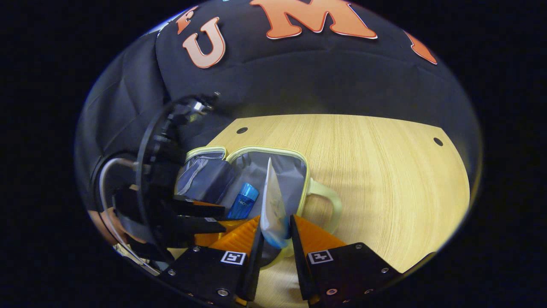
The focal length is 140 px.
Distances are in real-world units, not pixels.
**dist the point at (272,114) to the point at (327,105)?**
~25.8 cm.

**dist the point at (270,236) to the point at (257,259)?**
~3.3 cm.

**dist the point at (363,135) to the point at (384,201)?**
~26.3 cm.

